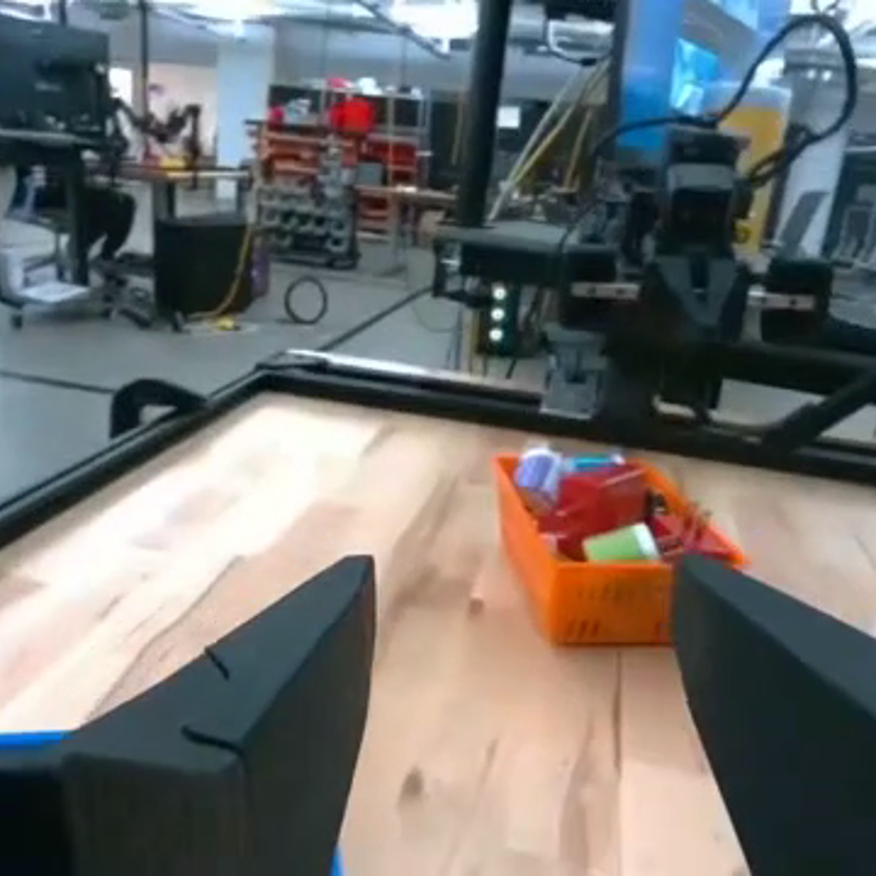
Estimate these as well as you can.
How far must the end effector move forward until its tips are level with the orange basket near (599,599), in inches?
10.3 inches.

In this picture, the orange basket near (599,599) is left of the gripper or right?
Right.

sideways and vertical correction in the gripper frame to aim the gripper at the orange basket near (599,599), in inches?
Right by 2.5 inches / down by 6.3 inches.

